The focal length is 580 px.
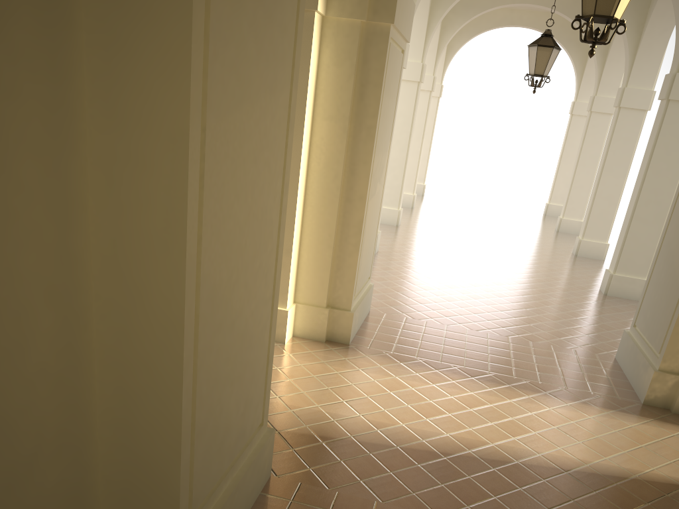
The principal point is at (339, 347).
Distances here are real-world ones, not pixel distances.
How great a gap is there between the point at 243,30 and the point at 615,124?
1372 cm

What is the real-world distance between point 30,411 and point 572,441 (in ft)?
16.0

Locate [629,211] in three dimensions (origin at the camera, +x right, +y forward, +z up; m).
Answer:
(5.49, 10.99, 2.58)

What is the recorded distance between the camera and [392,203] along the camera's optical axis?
15489 millimetres

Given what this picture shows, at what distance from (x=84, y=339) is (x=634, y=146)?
1461 centimetres

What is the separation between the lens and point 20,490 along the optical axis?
7.90 ft

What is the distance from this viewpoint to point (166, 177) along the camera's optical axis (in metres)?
2.36

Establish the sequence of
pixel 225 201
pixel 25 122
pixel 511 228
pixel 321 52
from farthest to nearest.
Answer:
1. pixel 511 228
2. pixel 321 52
3. pixel 225 201
4. pixel 25 122

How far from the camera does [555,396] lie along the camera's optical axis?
6610 mm

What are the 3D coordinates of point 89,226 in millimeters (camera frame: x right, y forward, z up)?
(-1081, 2507, 522)

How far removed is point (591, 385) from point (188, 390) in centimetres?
572

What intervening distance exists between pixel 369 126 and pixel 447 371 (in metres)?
2.93

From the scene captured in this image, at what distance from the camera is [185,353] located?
2655mm

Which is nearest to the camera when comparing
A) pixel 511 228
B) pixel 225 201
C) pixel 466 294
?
pixel 225 201

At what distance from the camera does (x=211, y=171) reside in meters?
2.53

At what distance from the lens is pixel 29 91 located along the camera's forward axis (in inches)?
79.9

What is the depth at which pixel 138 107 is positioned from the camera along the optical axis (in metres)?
2.29

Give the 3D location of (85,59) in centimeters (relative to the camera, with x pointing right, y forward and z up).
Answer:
(-99, 227, 112)

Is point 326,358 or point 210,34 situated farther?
point 326,358

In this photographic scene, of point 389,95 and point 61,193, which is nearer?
point 61,193

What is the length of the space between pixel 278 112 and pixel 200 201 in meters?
1.01

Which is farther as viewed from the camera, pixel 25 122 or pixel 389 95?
pixel 389 95

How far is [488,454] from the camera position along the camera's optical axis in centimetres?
524
